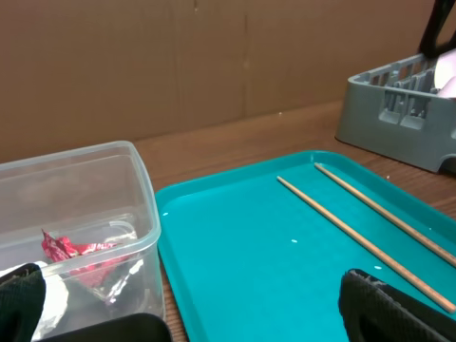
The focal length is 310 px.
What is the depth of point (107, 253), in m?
0.203
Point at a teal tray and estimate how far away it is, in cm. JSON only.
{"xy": [256, 256], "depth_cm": 32.6}
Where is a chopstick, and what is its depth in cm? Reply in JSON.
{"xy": [436, 297], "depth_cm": 26.3}
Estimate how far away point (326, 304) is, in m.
0.271
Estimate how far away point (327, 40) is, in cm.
64.5
